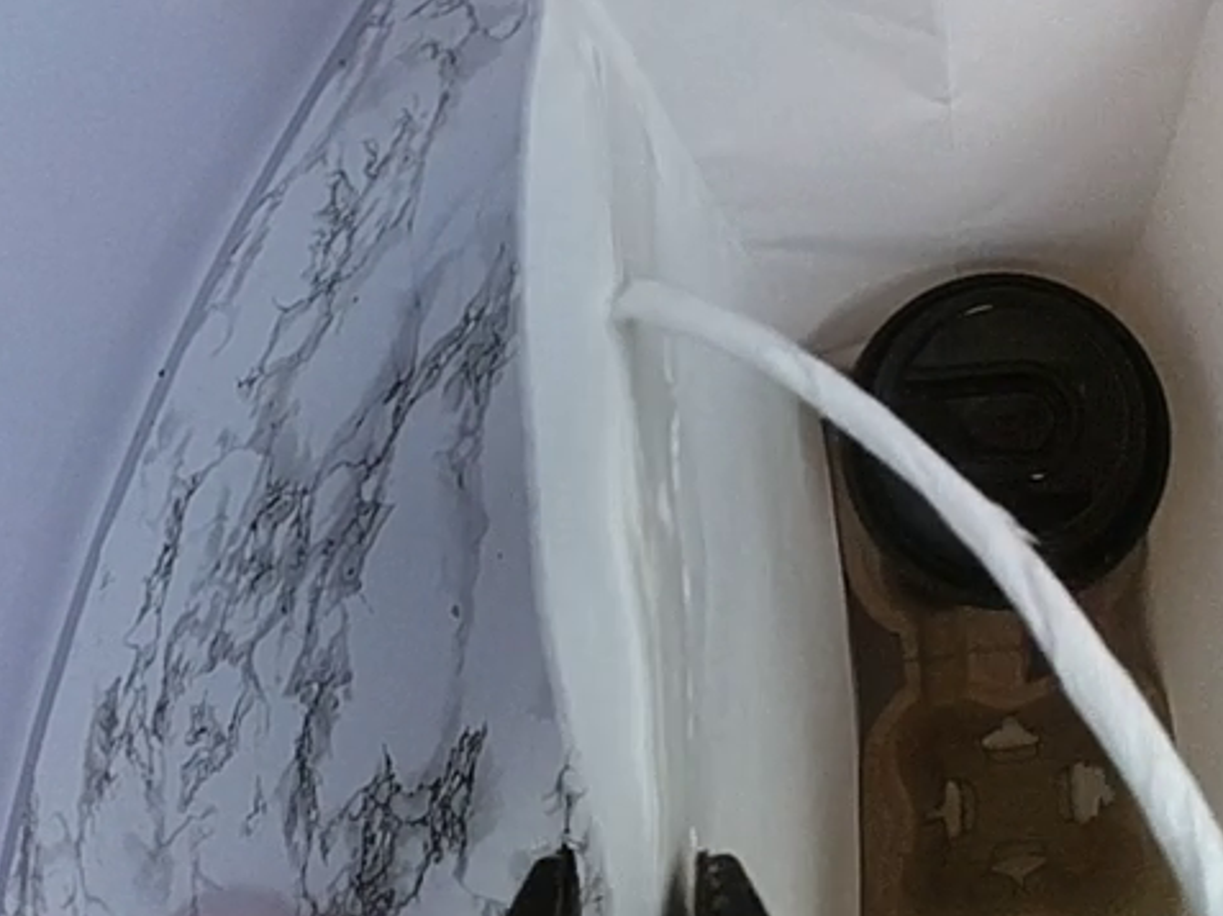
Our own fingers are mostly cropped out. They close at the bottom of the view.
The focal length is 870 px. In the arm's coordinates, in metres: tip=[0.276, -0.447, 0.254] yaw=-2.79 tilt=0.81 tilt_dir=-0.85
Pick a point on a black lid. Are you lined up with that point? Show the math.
Black lid: pixel (1003, 368)
Where the gripper would land, going straight down: (863, 763)
Offset right in the picture ≈ 0.057 m
Offset up in the picture ≈ 0.100 m
Picture right, in the arm's axes = (cos(yaw), sin(yaw)) = (cos(-2.79), sin(-2.79)) = (-0.939, -0.344)
Picture up, in the arm's axes = (-sin(yaw), cos(yaw)) = (0.344, -0.939)
Move = offset right × picture right + offset up × picture up = 0.057 × (-0.939, -0.344) + 0.100 × (0.344, -0.939) = (-0.019, -0.114) m
Target = tip + move = (0.276, -0.447) + (-0.019, -0.114) = (0.257, -0.561) m
Distance to move = √((-0.019)² + (-0.114)²) = 0.116 m
Lined up (within 0.02 m)? 0.116 ≥ 0.02, so no
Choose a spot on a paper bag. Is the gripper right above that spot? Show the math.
Paper bag: pixel (865, 55)
Where the gripper would land, going straight down: (863, 763)
Offset right in the picture ≈ 0.037 m
Offset up in the picture ≈ 0.132 m
Picture right, in the arm's axes = (cos(yaw), sin(yaw)) = (cos(-2.79), sin(-2.79)) = (-0.939, -0.344)
Picture up, in the arm's axes = (-sin(yaw), cos(yaw)) = (0.344, -0.939)
Move = offset right × picture right + offset up × picture up = 0.037 × (-0.939, -0.344) + 0.132 × (0.344, -0.939) = (0.011, -0.137) m
Target = tip + move = (0.276, -0.447) + (0.011, -0.137) = (0.287, -0.584) m
Distance to move = √(0.011² + (-0.137)²) = 0.137 m
Lined up (within 0.02 m)? 0.137 ≥ 0.02, so no
